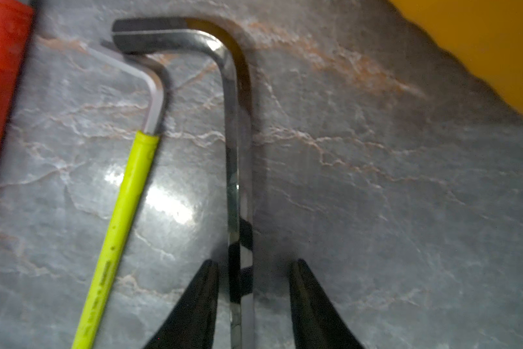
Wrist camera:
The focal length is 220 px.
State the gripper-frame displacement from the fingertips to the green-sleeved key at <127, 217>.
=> Estimate: 5.1 centimeters left, 2.6 centimeters up and 0.5 centimeters forward.
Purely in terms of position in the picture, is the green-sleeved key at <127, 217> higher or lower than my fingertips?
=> The green-sleeved key at <127, 217> is higher in the picture.
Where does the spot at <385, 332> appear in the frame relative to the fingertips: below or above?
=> The spot at <385, 332> appears below the fingertips in the frame.
